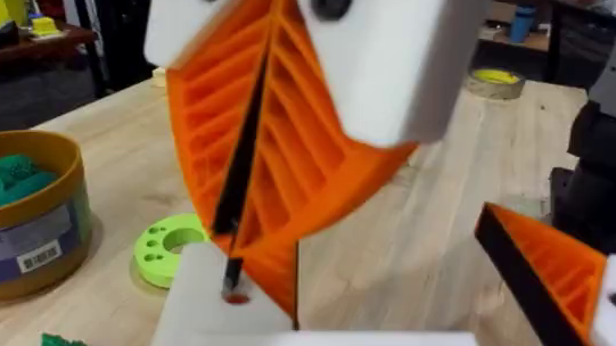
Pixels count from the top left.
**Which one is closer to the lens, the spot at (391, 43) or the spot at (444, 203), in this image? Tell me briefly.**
The spot at (391, 43), it seems.

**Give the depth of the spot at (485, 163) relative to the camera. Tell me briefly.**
Estimated at 22.8 in.

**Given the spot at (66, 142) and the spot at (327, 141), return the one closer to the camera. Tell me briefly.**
Pretty sure it's the spot at (327, 141).

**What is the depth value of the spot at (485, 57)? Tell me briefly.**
The spot at (485, 57) sits about 83.4 in away.

